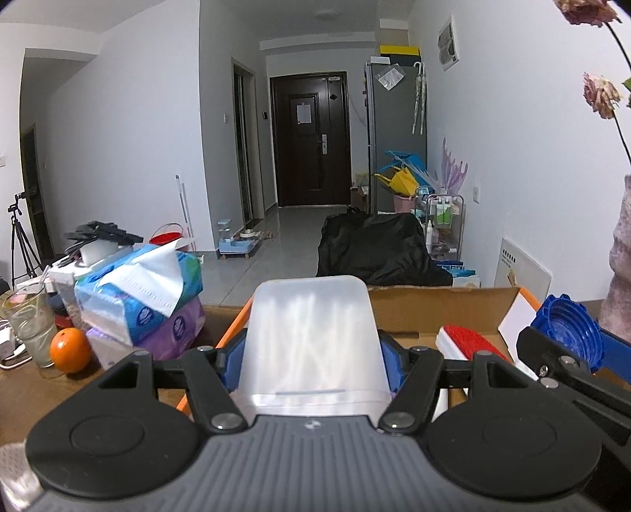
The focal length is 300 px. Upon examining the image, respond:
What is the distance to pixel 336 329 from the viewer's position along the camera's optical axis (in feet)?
0.423

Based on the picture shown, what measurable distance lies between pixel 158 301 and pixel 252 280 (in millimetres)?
1990

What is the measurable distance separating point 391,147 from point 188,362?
282.0cm

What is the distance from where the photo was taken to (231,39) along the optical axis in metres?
2.537

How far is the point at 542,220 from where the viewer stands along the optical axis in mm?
841

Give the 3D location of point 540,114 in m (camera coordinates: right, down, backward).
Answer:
(0.835, -0.549, -0.738)

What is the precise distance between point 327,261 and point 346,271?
120mm

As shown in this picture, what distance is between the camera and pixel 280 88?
3897 millimetres

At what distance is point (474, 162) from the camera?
1.464 metres

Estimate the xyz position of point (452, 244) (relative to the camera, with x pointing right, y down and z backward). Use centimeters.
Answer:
(91.1, -12.2, -179.7)

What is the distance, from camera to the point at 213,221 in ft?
8.611

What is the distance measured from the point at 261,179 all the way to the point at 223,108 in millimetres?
1262

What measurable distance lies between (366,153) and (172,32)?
3.156 m

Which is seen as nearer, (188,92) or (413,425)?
(413,425)

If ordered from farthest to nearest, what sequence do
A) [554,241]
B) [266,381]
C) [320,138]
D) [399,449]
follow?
[320,138] > [554,241] > [266,381] > [399,449]

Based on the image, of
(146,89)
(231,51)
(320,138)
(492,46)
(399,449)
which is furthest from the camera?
(320,138)

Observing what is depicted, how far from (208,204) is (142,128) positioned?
1.044 m

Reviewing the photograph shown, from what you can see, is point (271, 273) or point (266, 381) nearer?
point (266, 381)

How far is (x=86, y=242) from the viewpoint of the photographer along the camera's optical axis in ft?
0.983

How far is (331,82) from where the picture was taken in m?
3.791

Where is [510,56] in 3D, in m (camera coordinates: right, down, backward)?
(0.844, -0.884, -0.812)

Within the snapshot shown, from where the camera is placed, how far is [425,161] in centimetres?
255.5

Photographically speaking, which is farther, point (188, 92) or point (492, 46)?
point (188, 92)
